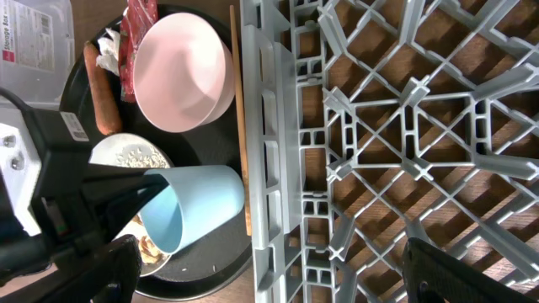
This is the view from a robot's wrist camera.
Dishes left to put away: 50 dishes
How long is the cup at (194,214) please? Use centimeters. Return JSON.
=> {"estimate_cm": 10.0}
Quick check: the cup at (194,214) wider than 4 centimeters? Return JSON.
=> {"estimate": true}
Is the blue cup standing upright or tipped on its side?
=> Tipped on its side
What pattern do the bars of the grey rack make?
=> The bars cross diagonally to form a lattice of diamond shapes.
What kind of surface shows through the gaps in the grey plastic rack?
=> A brown wood-grain surface
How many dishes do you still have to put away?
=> You still have 50 dishes to put away.
